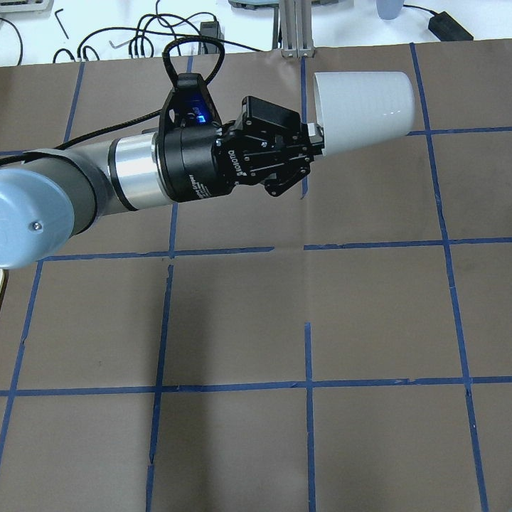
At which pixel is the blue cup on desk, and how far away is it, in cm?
(387, 9), 117.9 cm
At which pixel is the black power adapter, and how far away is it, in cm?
(444, 26), 115.5 cm
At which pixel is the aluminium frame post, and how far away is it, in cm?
(296, 28), 99.7 cm
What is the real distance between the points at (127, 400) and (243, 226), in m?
0.352
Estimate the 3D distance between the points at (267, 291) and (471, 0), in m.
0.913
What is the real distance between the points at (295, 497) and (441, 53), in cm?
89.6
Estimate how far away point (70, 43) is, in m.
1.225
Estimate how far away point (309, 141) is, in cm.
48.7
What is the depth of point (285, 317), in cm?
83.2
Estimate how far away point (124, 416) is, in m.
0.778
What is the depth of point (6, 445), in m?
0.771
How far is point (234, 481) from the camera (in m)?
0.735
